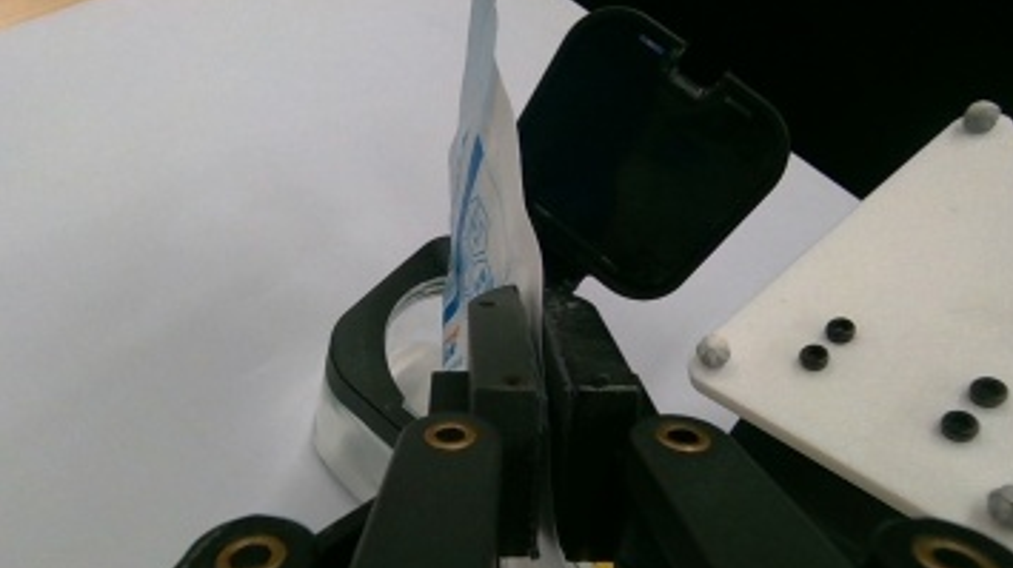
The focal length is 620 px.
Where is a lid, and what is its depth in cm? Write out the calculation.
Location: (652, 146)
Edges: (531, 103), (722, 237)
Size in pixels = √((722 - 531)² + (237 - 103)²) = 233 px
Actual size ≈ 7.1 cm
Depth = focal length × actual size / size in pixels = 620 × 7.1 / 233 = 18.9 cm
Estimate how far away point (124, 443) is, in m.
0.225
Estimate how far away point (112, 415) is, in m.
0.229
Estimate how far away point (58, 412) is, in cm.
22.4
